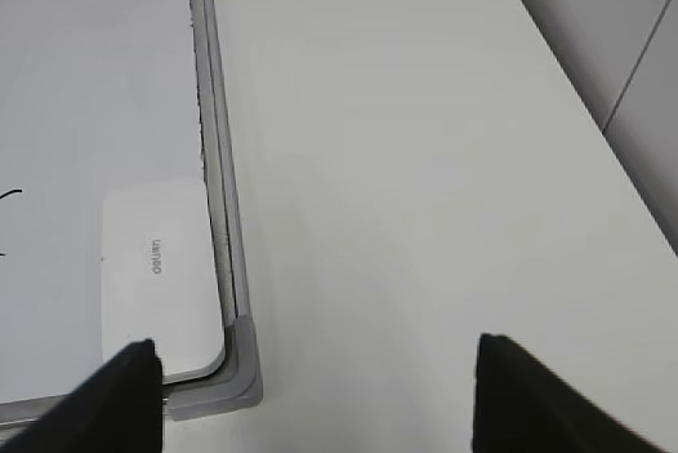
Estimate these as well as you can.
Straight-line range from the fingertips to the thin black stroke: 14.2 inches.
